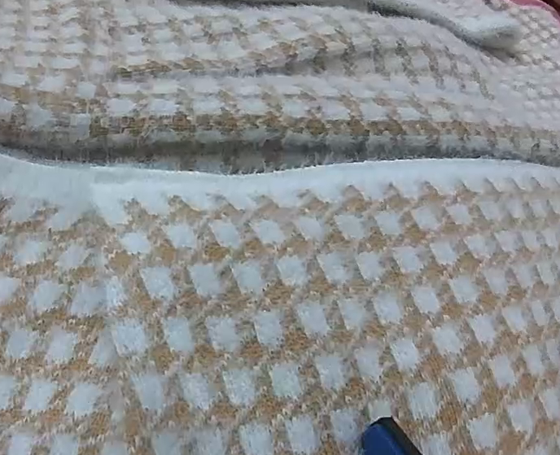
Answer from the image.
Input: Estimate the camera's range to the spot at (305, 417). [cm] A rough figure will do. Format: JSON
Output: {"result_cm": 11}
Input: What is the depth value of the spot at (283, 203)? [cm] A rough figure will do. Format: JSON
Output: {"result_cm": 15}
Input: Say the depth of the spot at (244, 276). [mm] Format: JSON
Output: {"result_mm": 128}
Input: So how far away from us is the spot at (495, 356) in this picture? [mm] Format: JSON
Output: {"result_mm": 125}
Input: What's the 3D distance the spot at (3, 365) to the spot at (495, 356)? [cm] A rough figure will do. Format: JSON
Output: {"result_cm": 13}
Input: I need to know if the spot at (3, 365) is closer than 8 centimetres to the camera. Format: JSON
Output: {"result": false}
